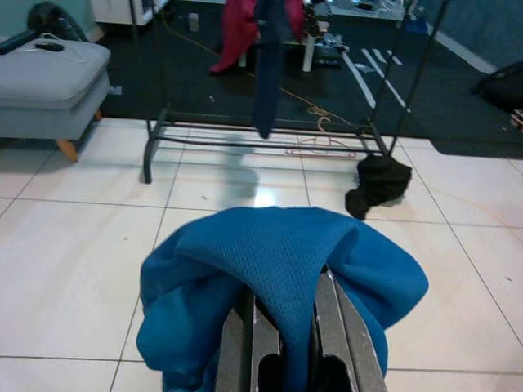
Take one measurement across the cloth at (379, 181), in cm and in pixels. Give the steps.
Actual span ≈ 22.1 cm
Edges: (369, 208), (390, 156)
Span in the image = √((390 − 369)² + (208 − 156)²) = 56 px
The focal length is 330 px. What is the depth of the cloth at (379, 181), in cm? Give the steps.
Depth = focal length × actual span / span in the image = 330 × 22.1 / 56 = 130.2 cm
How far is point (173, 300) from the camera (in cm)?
11.2
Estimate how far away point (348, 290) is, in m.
0.111
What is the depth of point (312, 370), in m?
0.071
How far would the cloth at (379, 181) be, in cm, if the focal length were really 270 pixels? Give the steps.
Depth = focal length × actual span / span in the image = 270 × 22.1 / 56 = 106.6 cm
